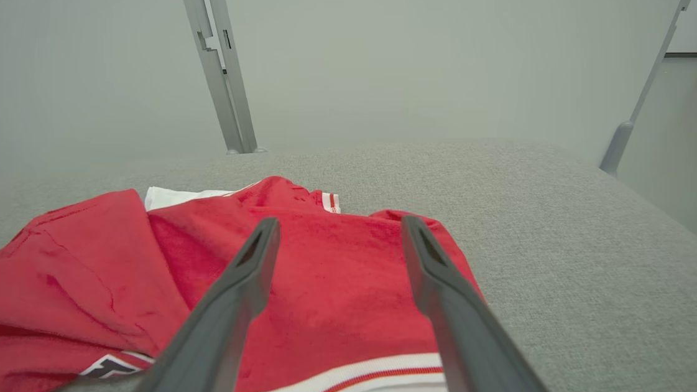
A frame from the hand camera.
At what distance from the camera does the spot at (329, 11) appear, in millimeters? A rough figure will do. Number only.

605

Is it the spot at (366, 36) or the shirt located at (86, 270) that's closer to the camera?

shirt located at (86, 270)

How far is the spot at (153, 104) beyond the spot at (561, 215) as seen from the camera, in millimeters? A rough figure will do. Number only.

381

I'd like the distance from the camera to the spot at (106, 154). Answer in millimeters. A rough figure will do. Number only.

723

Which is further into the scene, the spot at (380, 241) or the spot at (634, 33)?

spot at (634, 33)

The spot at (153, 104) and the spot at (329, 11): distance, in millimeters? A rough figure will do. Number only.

443

